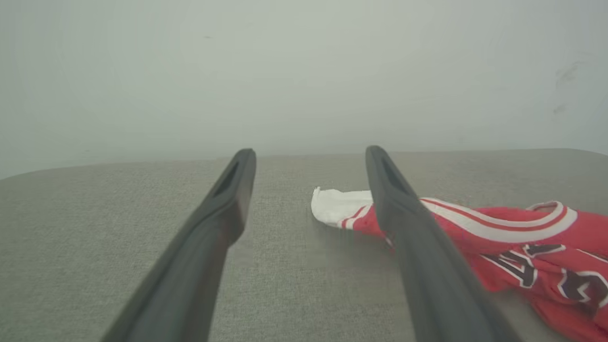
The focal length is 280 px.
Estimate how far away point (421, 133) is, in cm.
66.8
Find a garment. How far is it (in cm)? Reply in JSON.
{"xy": [596, 267], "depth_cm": 18.6}
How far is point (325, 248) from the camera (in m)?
0.27
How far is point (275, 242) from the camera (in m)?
0.28
